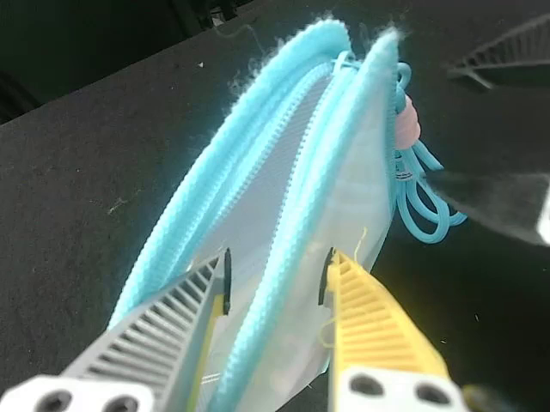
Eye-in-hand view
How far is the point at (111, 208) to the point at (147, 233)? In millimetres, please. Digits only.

54

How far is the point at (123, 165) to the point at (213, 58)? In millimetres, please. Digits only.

153

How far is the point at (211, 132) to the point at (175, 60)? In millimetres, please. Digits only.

124

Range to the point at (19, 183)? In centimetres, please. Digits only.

43.9

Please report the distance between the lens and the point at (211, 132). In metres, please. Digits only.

0.388

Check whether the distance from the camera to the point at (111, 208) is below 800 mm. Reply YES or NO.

YES.

